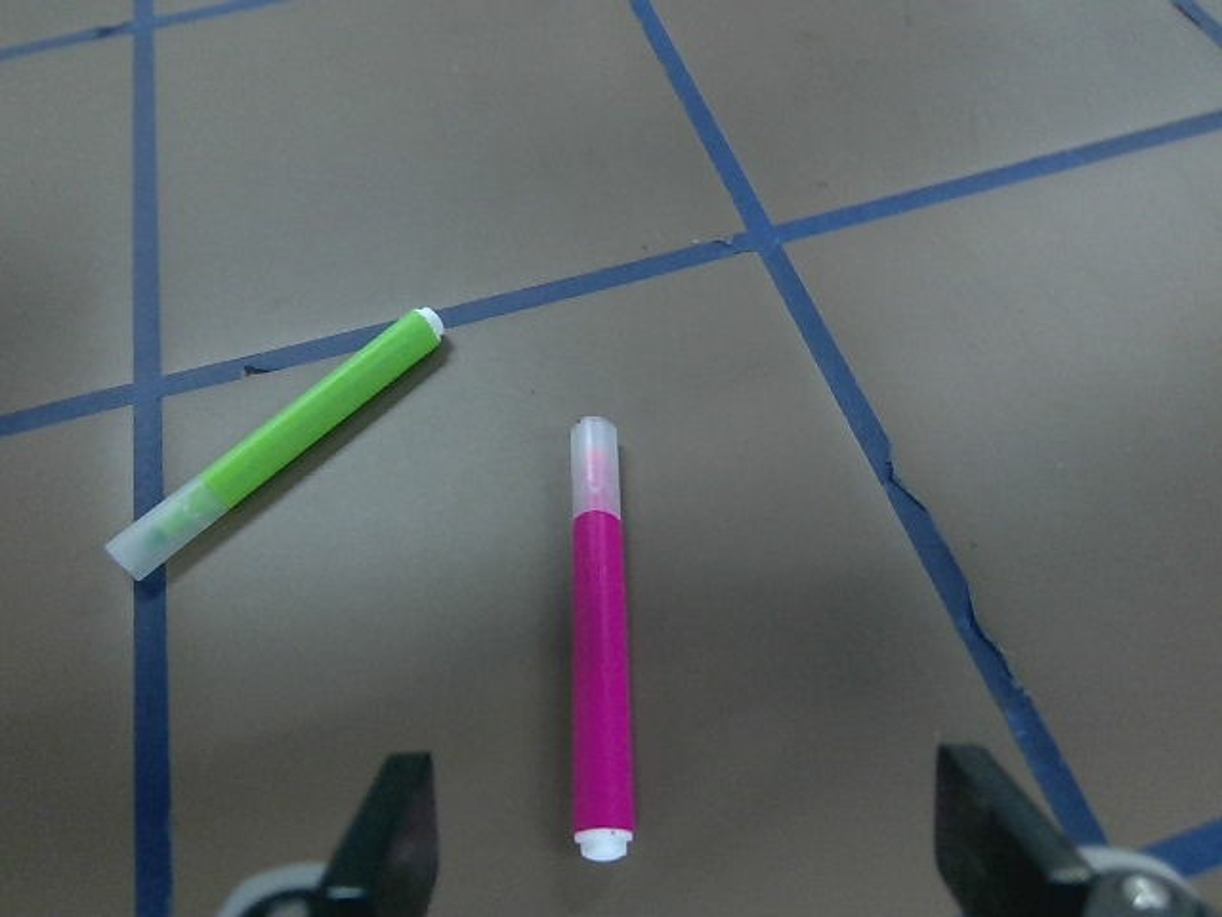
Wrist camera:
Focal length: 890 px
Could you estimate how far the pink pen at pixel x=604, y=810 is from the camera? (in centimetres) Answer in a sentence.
The depth is 22.9cm.
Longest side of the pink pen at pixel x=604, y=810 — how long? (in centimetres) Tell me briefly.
13.4cm.
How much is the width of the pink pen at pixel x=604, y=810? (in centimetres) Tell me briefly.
Roughly 1.5cm.
